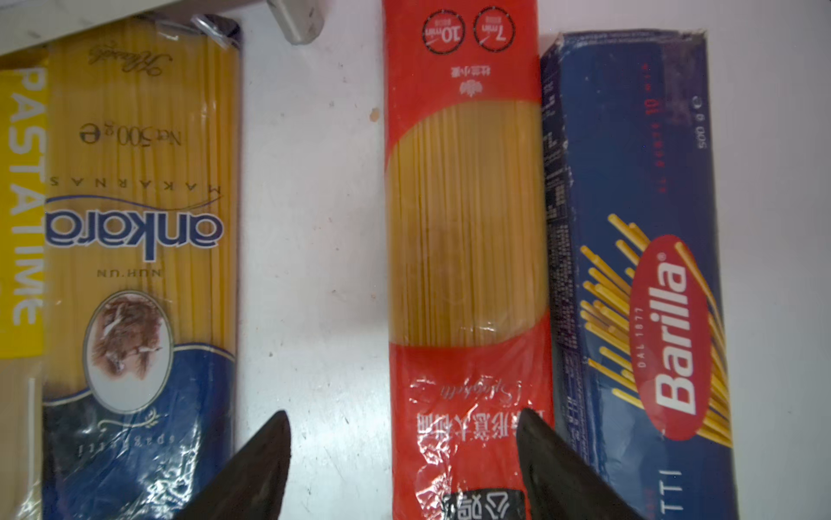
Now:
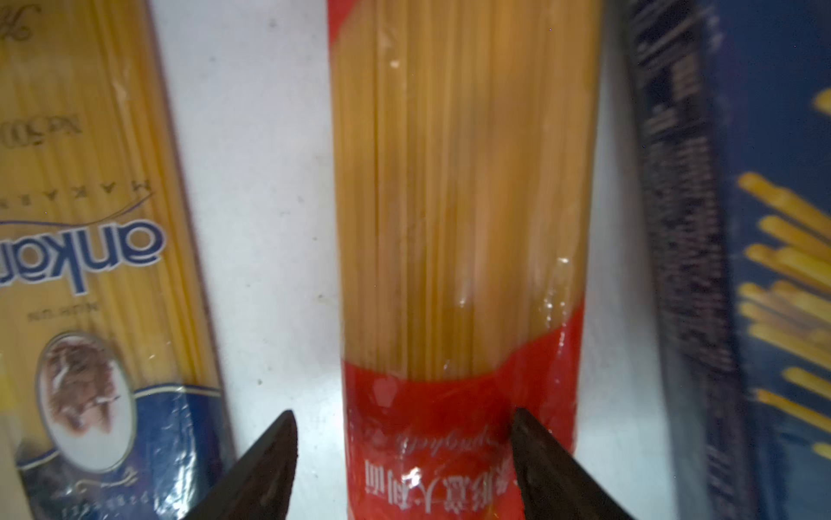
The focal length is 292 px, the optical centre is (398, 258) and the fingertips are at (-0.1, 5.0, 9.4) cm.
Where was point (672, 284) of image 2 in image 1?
[554, 302]
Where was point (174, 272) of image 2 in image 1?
[224, 257]
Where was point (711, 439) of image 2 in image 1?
[568, 392]
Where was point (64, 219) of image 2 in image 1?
[150, 202]
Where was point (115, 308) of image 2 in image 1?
[174, 276]
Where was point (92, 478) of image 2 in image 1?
[116, 418]
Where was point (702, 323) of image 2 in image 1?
[566, 323]
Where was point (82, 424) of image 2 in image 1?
[120, 368]
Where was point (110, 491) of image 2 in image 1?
[130, 431]
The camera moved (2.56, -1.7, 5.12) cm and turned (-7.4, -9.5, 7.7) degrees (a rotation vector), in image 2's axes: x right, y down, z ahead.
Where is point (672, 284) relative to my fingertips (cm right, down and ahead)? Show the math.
In image 1: (554, 302)
Lens distortion: small
With the camera's turn undone = (554, 302) rotated by (7.4, 9.5, -7.7) degrees = (624, 240)
Disparity in x = 624 - 672 = -48 px
Pixels from centre = 624 - 398 = 226 px
Depth = (focal length * move right - pixels from centre * move ahead) / disparity = (292 * 2.56 - 226 * 5.12) / (-48) = (747.52 - 1157.12) / (-48) = -409.6 / (-48) = 8.5 cm
Right of the camera = (x - centre x) * depth / focal length = (672 - 398) * 8.5 / 292 = 8.0 cm
Down from the camera = (y - centre y) * depth / focal length = (284 - 258) * 8.5 / 292 = 0.8 cm
Offset = (right, down, depth) - fingertips = (8.0, 0.8, 8.5) - (-0.1, 5.0, 9.4) = (8.1, -4.2, -0.9) cm
Between the fingers? no
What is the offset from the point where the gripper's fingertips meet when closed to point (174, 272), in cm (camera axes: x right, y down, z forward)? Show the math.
In image 1: (224, 257)
Lens distortion: small
With the camera's turn undone = (224, 257) rotated by (7.4, 9.5, -7.7) degrees = (282, 239)
Disparity in x = 282 - 174 = 108 px
Pixels from centre = 282 - 398 = -116 px
Depth = (focal length * move right - pixels from centre * move ahead) / disparity = (292 * 2.56 - (-116) * 5.12) / 108 = (747.52 - (-593.92)) / 108 = 1341.44 / 108 = 12.4 cm
Right of the camera = (x - centre x) * depth / focal length = (174 - 398) * 12.4 / 292 = -9.5 cm
Down from the camera = (y - centre y) * depth / focal length = (272 - 258) * 12.4 / 292 = 0.6 cm
Offset = (right, down, depth) - fingertips = (-9.5, 0.6, 12.4) - (-0.1, 5.0, 9.4) = (-9.4, -4.4, 3.0) cm
Between the fingers? no
